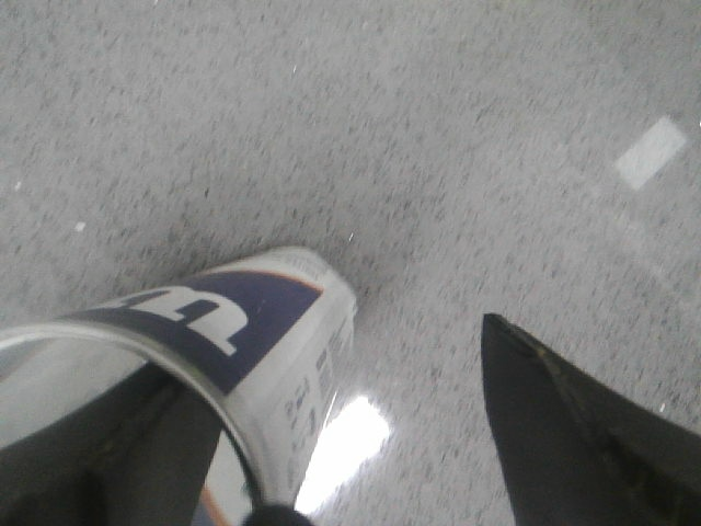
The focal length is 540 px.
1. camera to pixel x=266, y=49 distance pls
roughly 0.346 meters
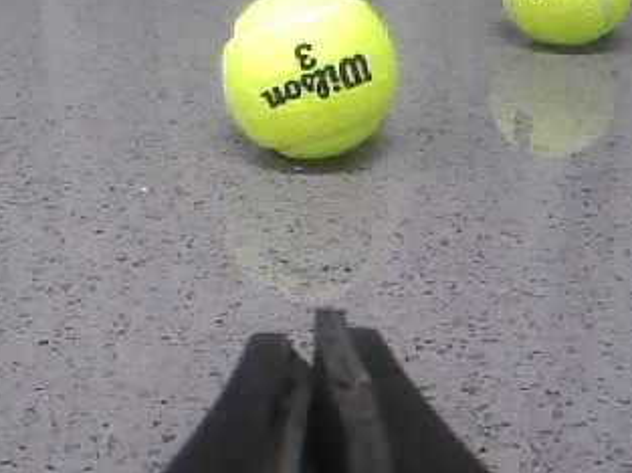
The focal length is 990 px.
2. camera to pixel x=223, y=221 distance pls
roughly 0.342 meters
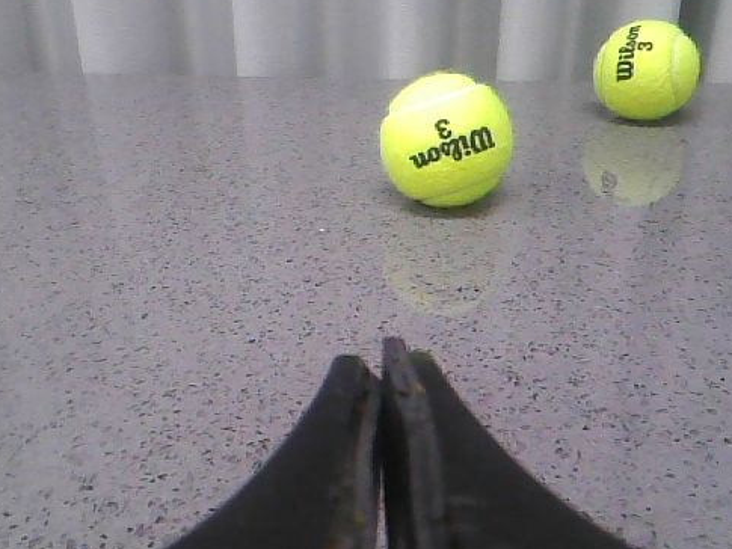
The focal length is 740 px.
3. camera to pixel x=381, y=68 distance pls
roughly 0.642 meters
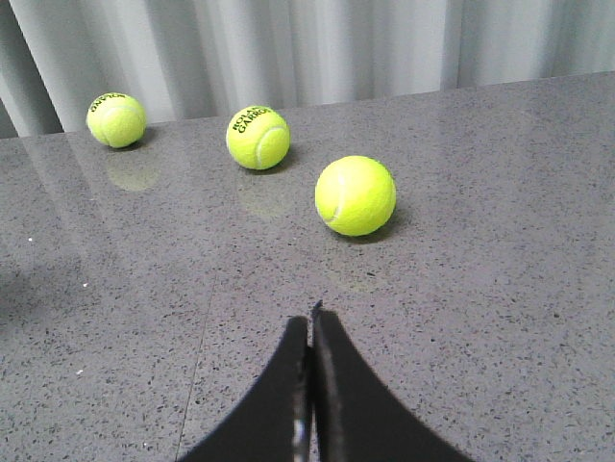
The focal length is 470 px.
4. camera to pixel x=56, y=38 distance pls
roughly 0.620 meters
